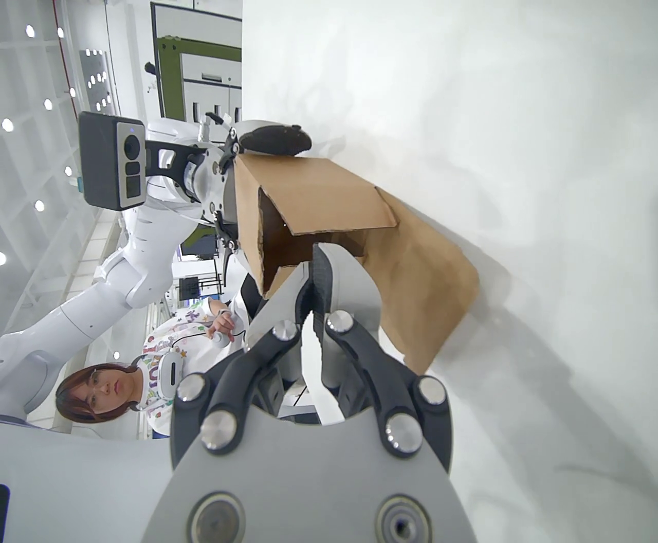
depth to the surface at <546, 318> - 8.5 centimetres.
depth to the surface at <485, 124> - 9.6 centimetres.
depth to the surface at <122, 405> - 74.8 centimetres.
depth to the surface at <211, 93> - 134.1 centimetres.
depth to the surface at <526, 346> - 9.2 centimetres.
